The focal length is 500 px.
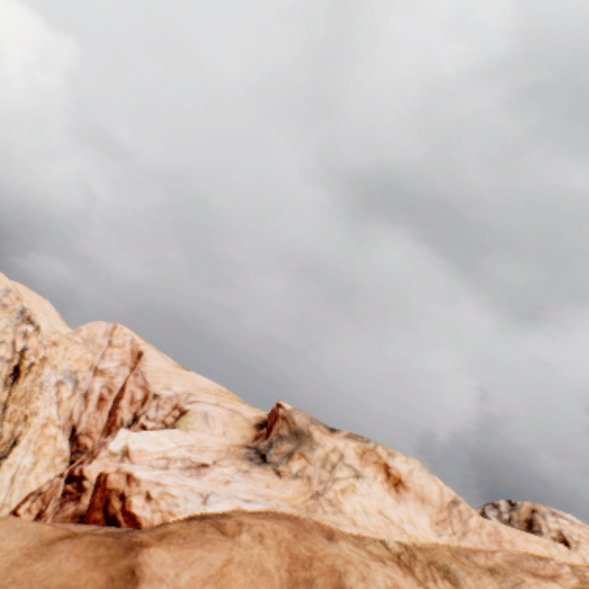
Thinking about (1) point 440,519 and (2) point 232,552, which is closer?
(2) point 232,552

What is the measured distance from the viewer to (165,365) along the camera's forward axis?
47521 millimetres

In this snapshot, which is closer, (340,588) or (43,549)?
(43,549)

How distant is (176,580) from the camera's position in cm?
511

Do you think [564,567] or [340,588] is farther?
[564,567]

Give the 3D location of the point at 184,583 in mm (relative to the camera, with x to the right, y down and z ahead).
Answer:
(-1168, 3042, 5163)

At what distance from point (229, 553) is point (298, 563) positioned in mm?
1146

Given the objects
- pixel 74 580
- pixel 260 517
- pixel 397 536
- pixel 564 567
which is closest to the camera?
pixel 74 580

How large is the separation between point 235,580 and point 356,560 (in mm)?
2574

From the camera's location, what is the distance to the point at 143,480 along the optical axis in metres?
25.8

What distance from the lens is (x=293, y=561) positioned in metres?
6.70

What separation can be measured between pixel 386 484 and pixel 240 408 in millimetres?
14409

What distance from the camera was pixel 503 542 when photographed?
33971mm

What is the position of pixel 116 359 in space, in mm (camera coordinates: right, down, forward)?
(-17638, 6530, 48763)

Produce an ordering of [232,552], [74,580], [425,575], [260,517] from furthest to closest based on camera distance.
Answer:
[425,575], [260,517], [232,552], [74,580]

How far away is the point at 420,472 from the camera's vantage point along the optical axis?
1467 inches

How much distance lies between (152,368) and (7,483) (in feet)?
47.5

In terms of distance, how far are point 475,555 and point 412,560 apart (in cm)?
158

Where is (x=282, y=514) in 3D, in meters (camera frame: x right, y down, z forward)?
(-0.23, 3.94, 8.84)

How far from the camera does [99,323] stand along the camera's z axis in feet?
171

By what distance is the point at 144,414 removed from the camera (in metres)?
41.4

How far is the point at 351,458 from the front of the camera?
3779cm

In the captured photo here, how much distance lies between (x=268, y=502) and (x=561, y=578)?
2119 centimetres
